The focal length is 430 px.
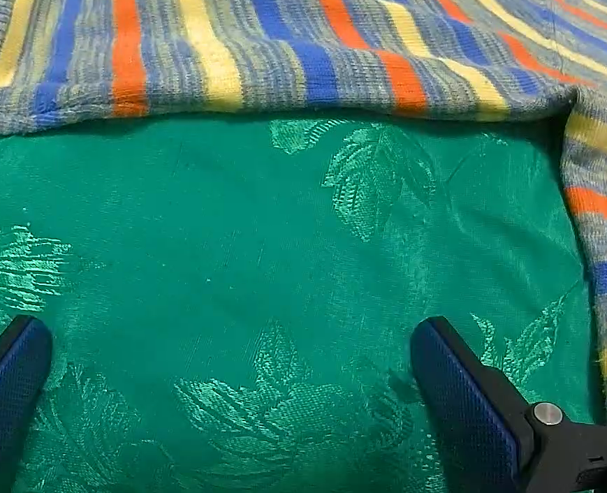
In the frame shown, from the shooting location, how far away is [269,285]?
0.10m

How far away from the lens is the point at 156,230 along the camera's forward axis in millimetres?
106

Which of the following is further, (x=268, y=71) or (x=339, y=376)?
(x=268, y=71)

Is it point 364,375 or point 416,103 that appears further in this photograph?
point 416,103

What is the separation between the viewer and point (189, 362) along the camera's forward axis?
0.305 ft

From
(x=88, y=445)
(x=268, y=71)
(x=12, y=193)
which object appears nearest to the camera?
(x=88, y=445)

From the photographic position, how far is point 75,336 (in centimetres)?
9.1

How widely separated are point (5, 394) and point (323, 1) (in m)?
0.17

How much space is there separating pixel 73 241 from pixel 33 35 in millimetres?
103

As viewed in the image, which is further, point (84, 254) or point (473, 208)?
point (473, 208)

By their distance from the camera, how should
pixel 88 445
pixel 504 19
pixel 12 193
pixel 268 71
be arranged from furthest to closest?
pixel 504 19
pixel 268 71
pixel 12 193
pixel 88 445

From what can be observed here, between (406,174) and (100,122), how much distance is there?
3.78 inches

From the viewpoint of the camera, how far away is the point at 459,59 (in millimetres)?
147

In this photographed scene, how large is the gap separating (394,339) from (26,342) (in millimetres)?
85

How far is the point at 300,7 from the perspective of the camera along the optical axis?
0.491ft

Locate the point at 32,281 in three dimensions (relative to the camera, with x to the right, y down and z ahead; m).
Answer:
(-0.069, 0.011, 0.096)

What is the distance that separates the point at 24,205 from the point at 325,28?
0.12 metres

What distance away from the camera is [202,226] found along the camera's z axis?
0.354 ft

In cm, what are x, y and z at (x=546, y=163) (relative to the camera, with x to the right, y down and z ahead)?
(8.9, -2.7, 13.6)

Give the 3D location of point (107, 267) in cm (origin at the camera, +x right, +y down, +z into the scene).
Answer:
(-4.8, 0.6, 10.0)

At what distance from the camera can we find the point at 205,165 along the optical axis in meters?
0.12

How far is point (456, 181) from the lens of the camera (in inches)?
4.92

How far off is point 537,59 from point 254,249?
0.478 feet
